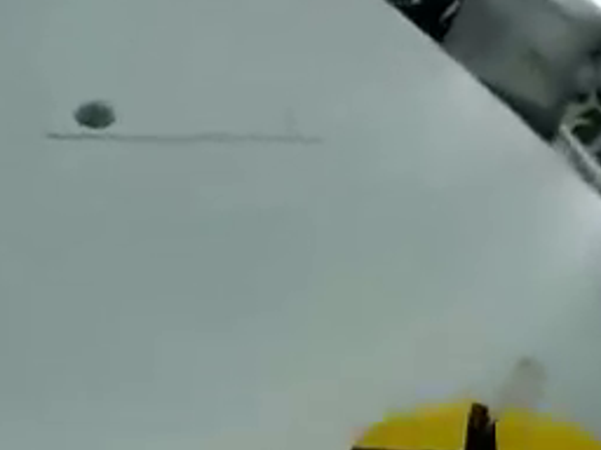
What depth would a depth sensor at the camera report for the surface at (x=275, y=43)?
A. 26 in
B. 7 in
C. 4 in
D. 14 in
A.

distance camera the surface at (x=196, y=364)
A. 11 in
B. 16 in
A.

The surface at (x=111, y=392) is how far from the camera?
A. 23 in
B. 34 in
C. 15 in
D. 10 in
D.

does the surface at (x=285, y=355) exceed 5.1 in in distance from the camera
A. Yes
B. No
A.

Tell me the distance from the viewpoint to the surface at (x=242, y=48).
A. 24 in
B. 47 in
A.

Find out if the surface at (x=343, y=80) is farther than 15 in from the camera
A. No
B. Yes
B.

